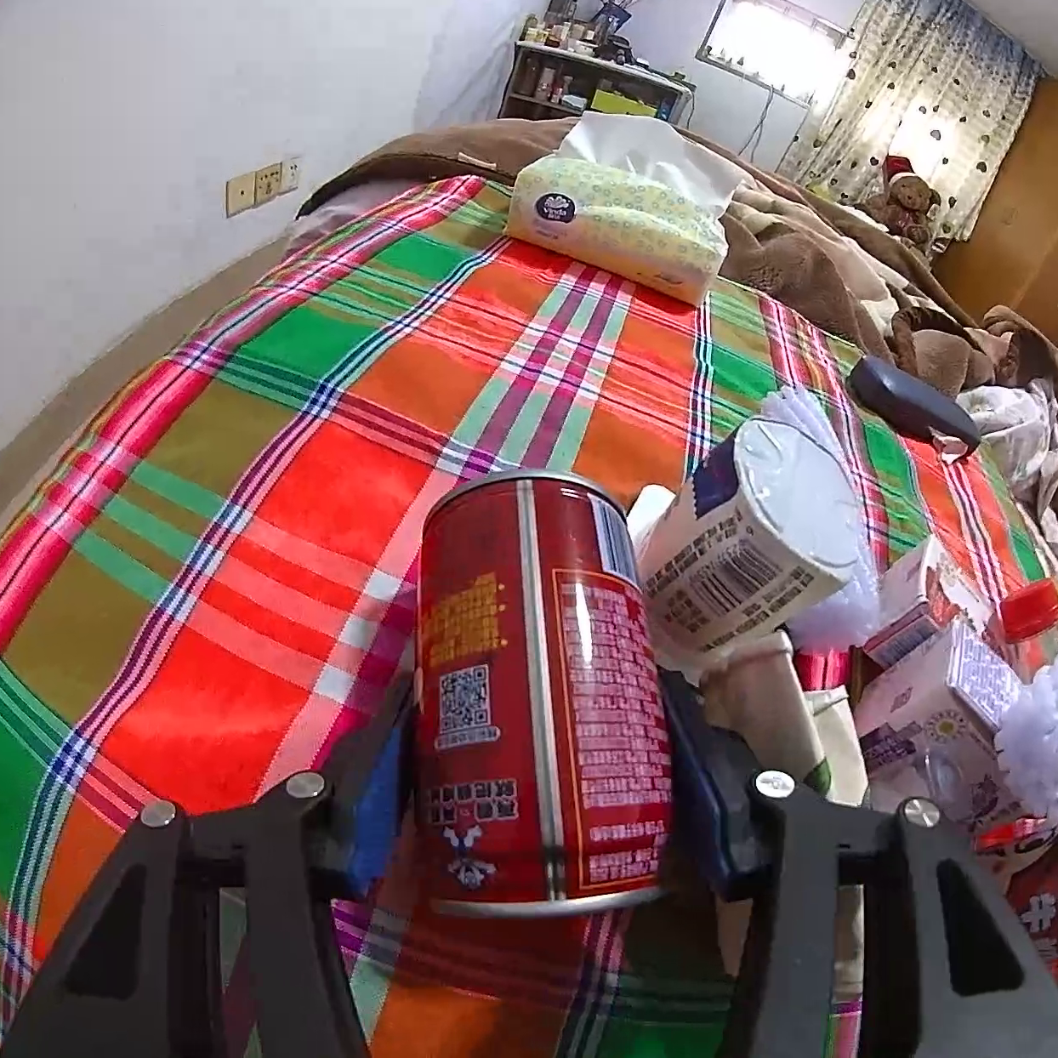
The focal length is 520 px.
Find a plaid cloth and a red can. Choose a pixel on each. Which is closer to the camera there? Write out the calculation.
Plaid cloth: pixel (196, 606), depth ≈ 11.5 cm
Red can: pixel (541, 725), depth ≈ 8.0 cm
Compare the depths: 8.0 < 11.5
Answer: red can
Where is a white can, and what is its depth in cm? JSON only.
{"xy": [753, 541], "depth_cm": 10.7}
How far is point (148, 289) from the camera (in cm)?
69.4
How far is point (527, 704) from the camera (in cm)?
8.2
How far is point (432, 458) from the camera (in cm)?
16.5
